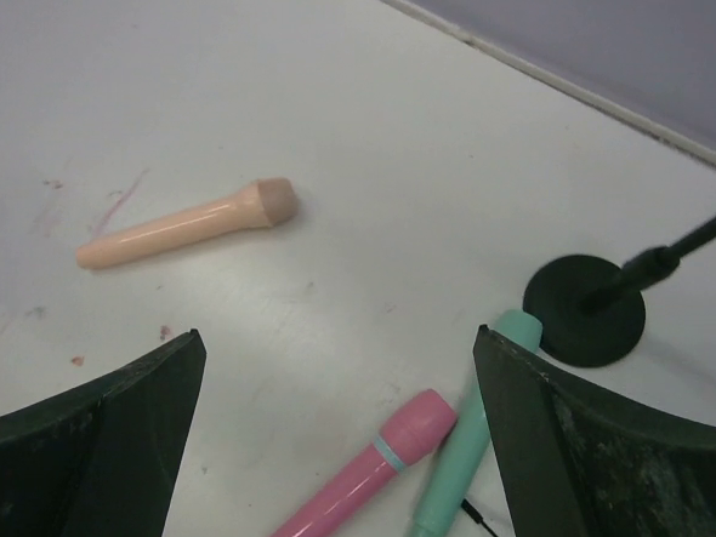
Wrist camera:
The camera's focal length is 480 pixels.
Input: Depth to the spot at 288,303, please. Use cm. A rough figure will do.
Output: Looking through the camera, the spot at 288,303 is about 48 cm away.
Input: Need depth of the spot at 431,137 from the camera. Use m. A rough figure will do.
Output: The distance from the camera to the spot at 431,137 is 0.53 m.
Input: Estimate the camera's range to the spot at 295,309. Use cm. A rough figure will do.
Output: Looking through the camera, the spot at 295,309 is about 48 cm away.
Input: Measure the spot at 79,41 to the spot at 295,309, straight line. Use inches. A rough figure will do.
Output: Straight-line distance, the spot at 79,41 to the spot at 295,309: 18 in.
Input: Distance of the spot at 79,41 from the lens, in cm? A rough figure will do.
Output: From the viewpoint of this photo, the spot at 79,41 is 61 cm away.
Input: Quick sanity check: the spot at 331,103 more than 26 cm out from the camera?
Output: Yep.
